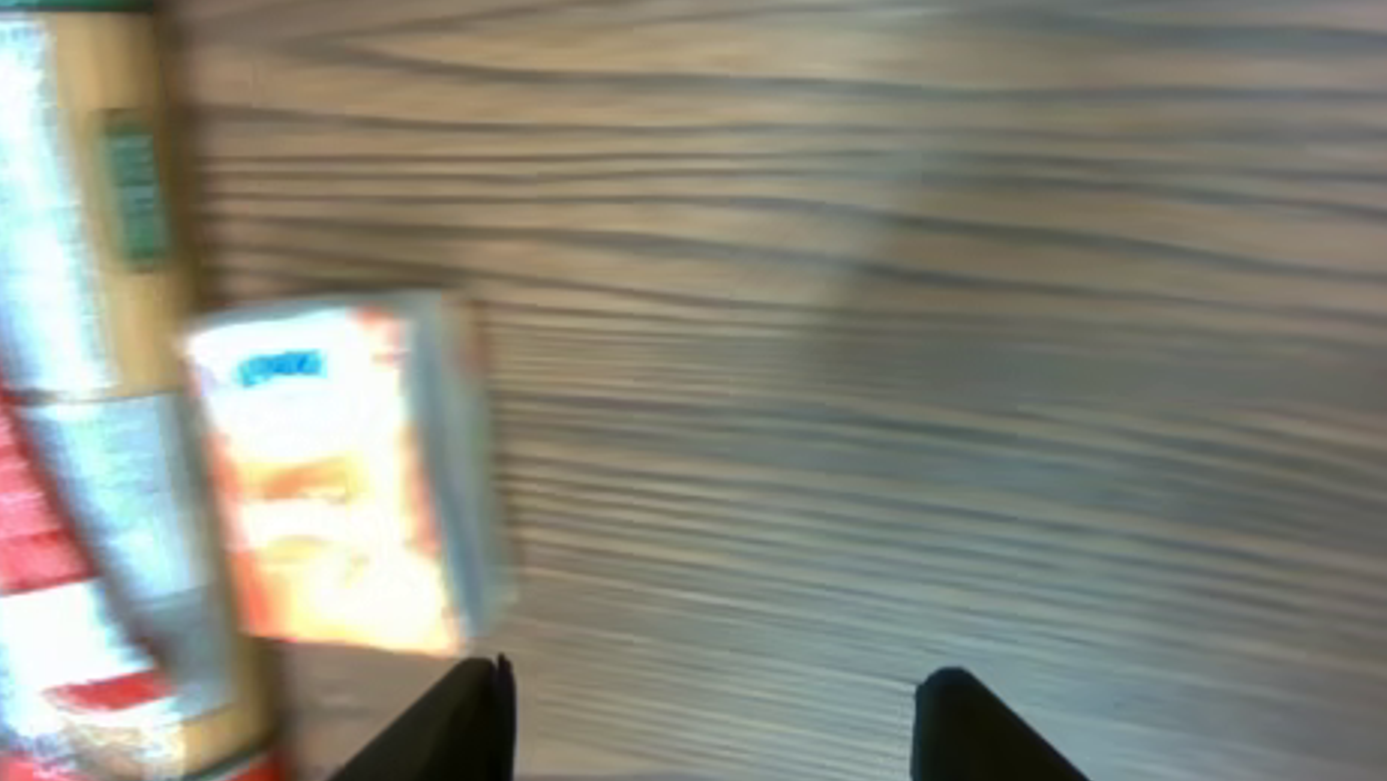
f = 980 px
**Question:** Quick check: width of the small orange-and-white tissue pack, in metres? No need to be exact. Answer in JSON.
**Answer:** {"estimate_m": 0.06}

